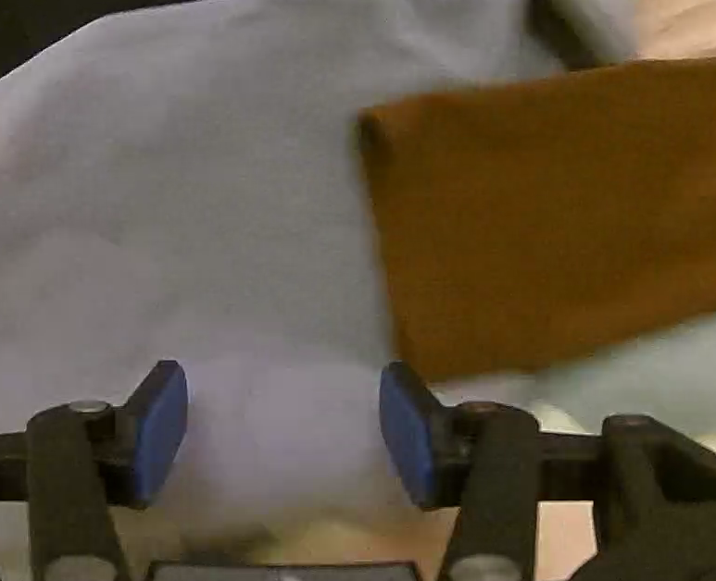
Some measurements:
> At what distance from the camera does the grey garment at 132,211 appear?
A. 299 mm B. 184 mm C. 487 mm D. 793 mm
B. 184 mm
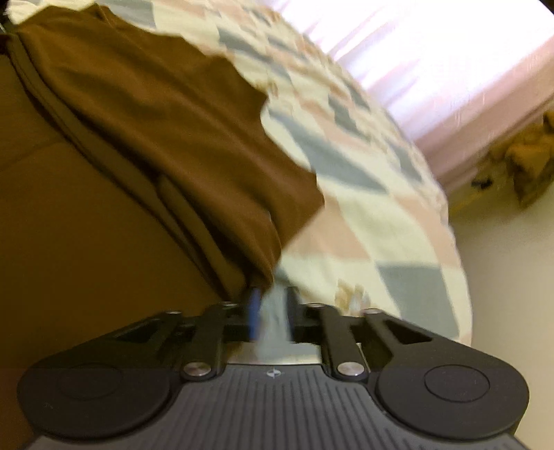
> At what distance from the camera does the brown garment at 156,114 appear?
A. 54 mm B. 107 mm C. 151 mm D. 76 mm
C. 151 mm
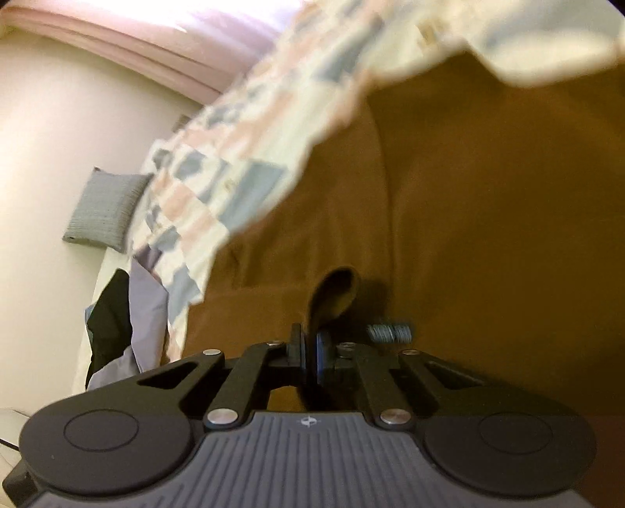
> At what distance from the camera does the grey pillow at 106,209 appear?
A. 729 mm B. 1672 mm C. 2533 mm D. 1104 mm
D. 1104 mm
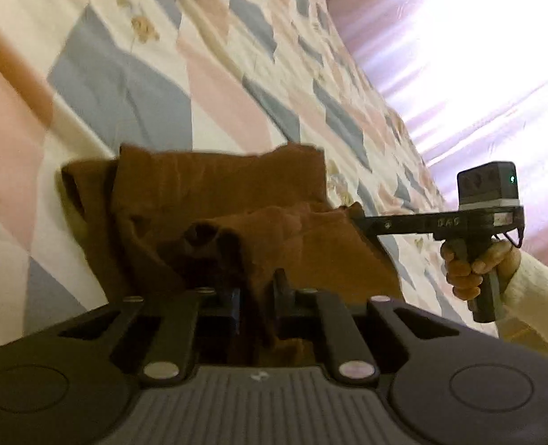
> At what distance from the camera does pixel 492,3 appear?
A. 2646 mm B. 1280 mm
B. 1280 mm
